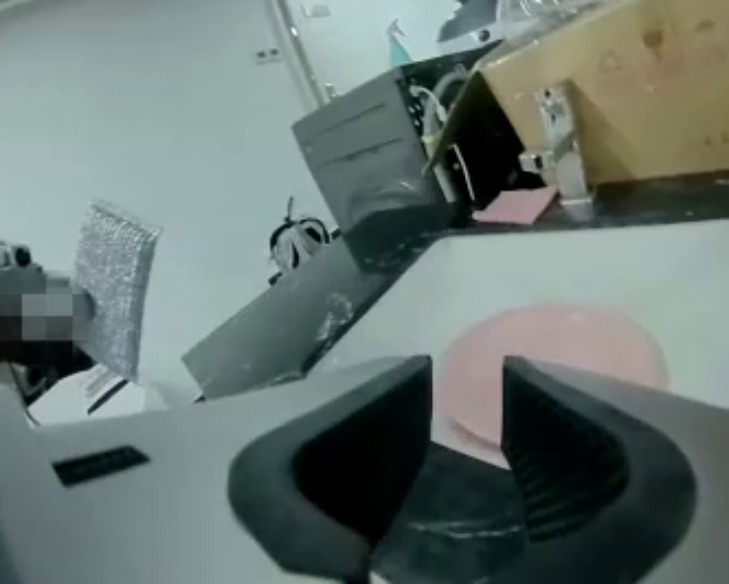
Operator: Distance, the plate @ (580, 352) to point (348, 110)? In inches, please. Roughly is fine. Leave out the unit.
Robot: 32
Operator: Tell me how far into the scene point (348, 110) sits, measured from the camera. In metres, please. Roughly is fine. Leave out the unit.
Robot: 0.80
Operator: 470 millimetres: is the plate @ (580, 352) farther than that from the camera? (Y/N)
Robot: N
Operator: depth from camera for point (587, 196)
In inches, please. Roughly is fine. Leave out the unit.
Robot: 14
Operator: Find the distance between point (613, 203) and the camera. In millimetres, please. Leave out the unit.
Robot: 335
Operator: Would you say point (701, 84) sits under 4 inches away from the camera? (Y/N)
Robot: N
